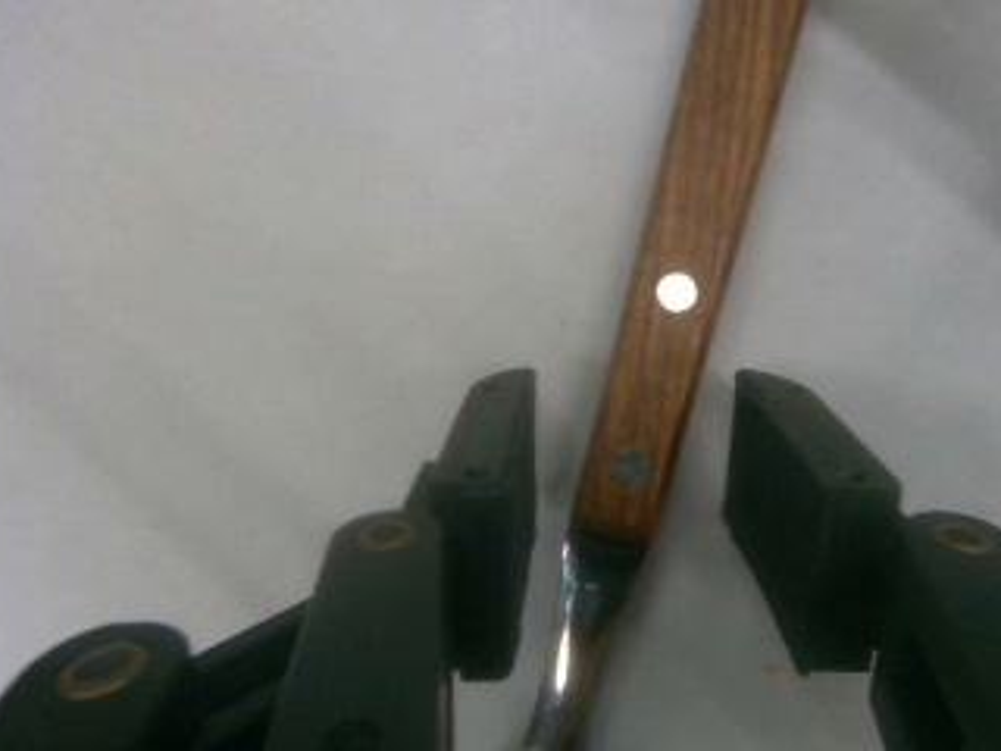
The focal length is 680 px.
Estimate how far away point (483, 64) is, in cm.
11.7
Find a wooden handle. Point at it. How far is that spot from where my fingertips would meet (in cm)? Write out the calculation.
Where the fingertips would meet: pixel (624, 428), depth ≈ 11.2 cm
Wooden handle: pixel (746, 35), depth ≈ 10.2 cm
Forward = object depth − fingertip depth = 10.2 − 11.2 = -1.0 cm
Right of the fingertips ≈ 1.8 cm
Down from the fingertips ≈ -6.0 cm
Distance = √(forward² + right² + down²) = √((-1.0)² + 1.8² + (-6.0)²) = 6.3 cm
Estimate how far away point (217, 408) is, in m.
0.121
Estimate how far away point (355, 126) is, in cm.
11.9
